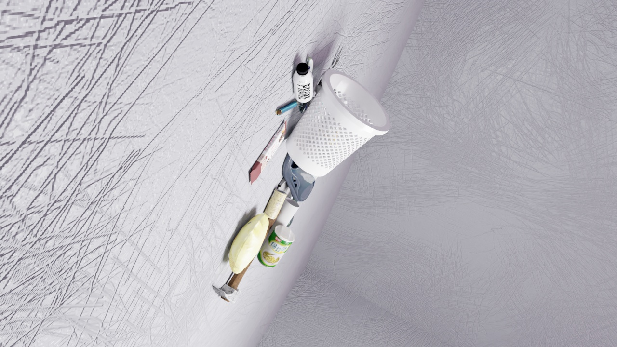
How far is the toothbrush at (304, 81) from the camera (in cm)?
101.0
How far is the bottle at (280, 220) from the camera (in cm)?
135.7
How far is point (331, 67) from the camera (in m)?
1.174
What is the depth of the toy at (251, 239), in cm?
110.8
